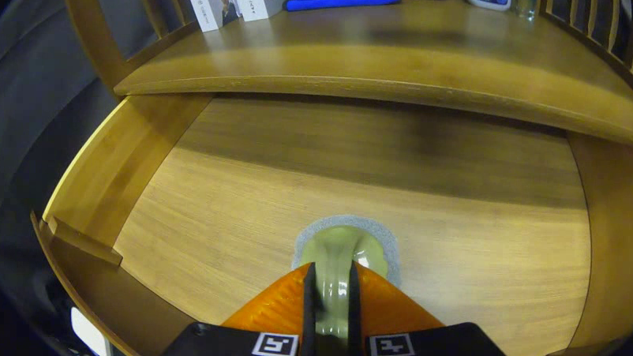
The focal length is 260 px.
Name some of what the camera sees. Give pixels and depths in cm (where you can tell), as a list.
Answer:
- worktop (379, 59): 14.2 cm
- coaster (379, 233)
- open drawer (269, 200): 23.3 cm
- cup (338, 256)

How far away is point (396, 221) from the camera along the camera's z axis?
0.651 feet

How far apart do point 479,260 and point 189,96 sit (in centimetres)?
38.7

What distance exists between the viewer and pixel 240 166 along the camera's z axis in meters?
0.26

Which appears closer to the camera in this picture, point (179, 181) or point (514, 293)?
point (514, 293)

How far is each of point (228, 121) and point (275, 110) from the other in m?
0.06

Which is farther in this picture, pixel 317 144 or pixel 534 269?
pixel 317 144

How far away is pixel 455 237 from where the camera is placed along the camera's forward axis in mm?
179

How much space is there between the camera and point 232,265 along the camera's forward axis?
20.3 cm

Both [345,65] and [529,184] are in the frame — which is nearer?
[345,65]

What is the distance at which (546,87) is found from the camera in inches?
4.02

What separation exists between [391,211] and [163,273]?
22.7 cm

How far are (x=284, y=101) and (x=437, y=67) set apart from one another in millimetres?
215

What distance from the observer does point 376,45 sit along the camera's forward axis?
0.16 m

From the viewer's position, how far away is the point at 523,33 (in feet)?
0.50

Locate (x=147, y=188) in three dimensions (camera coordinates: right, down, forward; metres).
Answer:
(-0.209, 0.018, 0.272)

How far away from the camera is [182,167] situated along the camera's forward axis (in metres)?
0.28

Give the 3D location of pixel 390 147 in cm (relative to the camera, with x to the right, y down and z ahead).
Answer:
(7.1, -3.4, 24.0)
